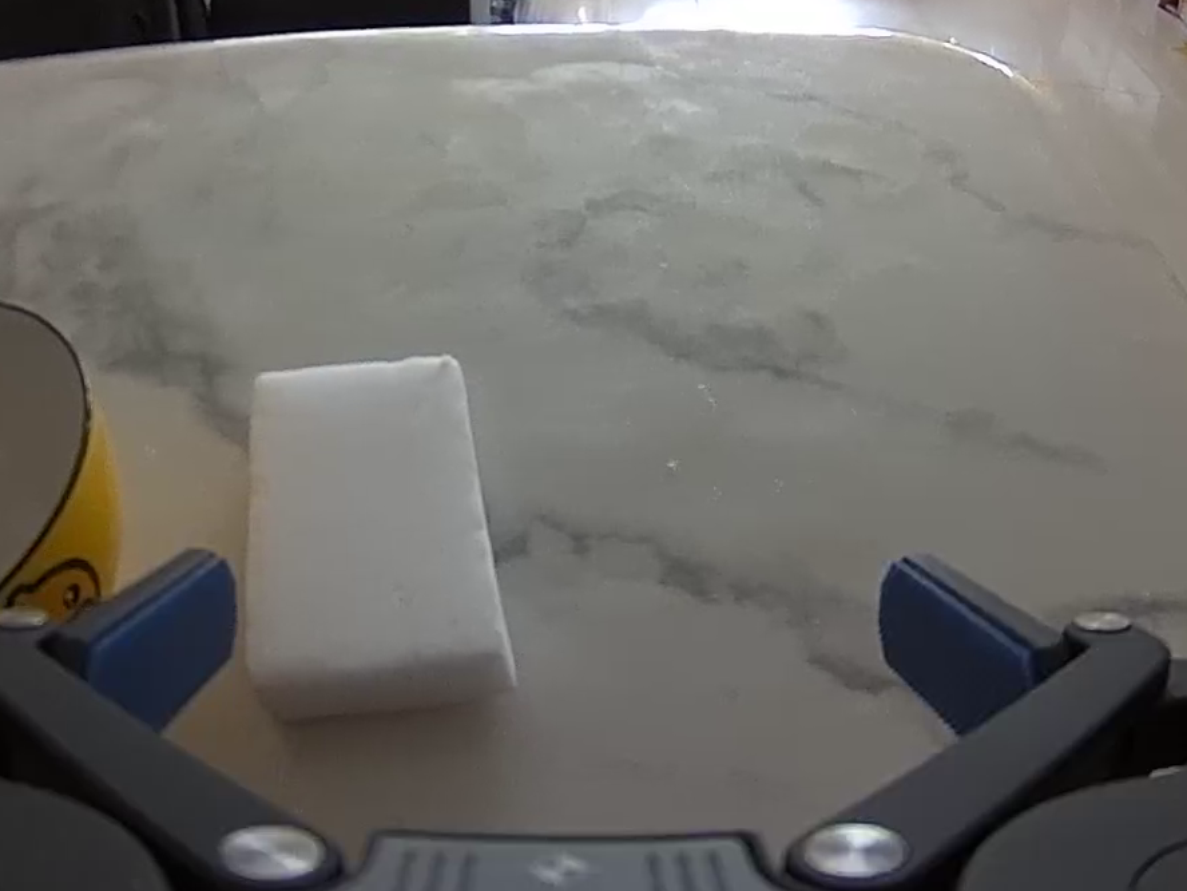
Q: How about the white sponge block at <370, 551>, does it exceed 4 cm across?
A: yes
